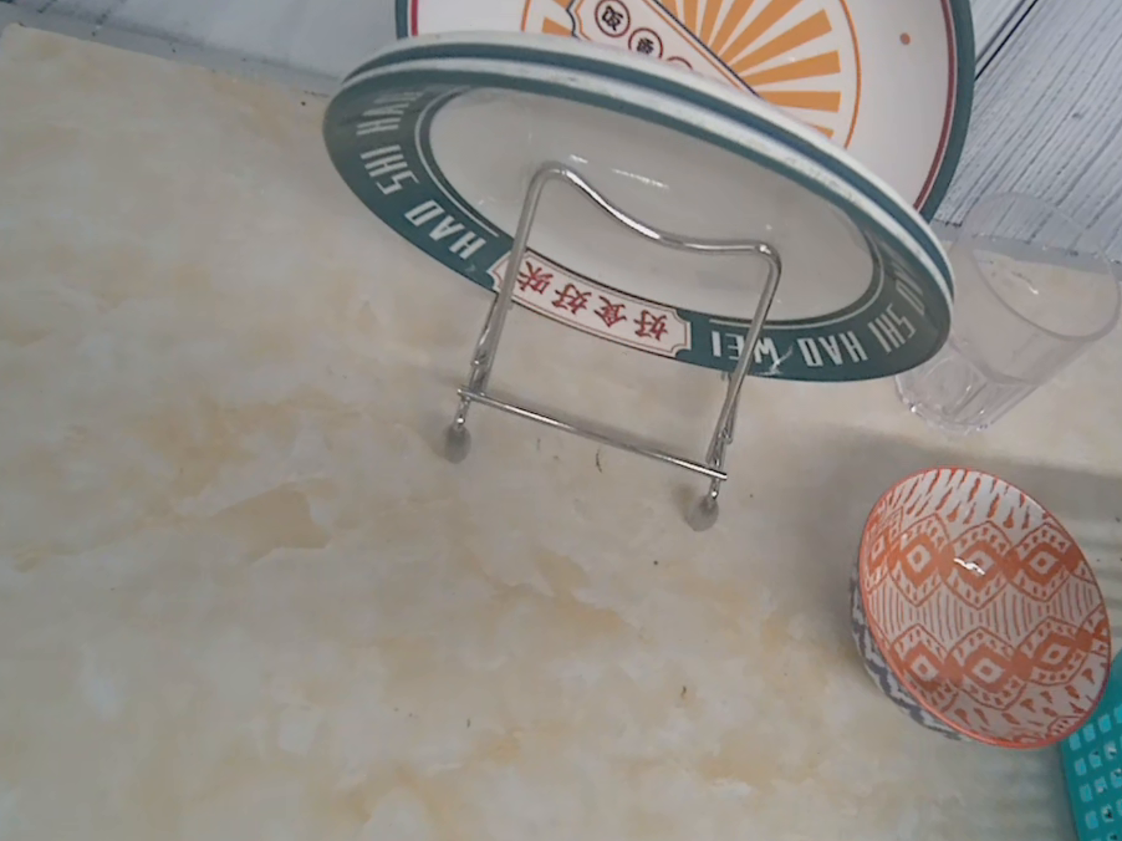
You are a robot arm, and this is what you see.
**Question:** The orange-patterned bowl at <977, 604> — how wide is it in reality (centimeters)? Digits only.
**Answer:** 10.6

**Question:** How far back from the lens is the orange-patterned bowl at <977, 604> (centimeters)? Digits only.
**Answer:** 38.6

